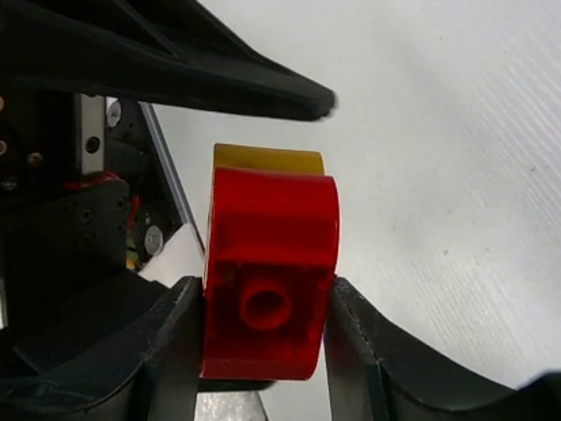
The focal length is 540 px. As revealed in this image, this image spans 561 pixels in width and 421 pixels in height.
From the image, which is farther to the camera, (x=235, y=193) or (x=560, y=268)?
(x=560, y=268)

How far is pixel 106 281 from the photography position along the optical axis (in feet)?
0.660

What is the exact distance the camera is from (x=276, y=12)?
458 mm

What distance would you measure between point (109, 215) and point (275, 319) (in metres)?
0.088

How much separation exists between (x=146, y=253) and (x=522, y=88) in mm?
381

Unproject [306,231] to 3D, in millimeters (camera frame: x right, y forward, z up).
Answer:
(6, 132, -5)

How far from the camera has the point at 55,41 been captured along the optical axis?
11.6 cm

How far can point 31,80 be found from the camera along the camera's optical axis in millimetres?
118

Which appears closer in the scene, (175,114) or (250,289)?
(250,289)

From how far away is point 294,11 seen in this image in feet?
1.453

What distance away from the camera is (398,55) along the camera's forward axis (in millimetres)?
368

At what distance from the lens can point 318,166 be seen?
5.95 inches

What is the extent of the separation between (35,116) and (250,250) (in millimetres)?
88

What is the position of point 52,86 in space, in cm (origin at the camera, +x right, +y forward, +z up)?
(-5.2, 12.0, 2.8)

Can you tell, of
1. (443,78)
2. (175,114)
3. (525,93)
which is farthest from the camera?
(175,114)

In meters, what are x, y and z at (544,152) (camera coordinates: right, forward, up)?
(0.144, 0.297, 0.032)

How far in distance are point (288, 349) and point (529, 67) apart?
0.807 feet

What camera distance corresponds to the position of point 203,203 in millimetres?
497

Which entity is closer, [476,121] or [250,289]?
[250,289]

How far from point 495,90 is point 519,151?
0.041 metres

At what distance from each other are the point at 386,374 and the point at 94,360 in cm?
4.7

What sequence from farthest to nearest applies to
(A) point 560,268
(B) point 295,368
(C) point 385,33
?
1. (C) point 385,33
2. (A) point 560,268
3. (B) point 295,368

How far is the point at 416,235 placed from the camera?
34.5cm
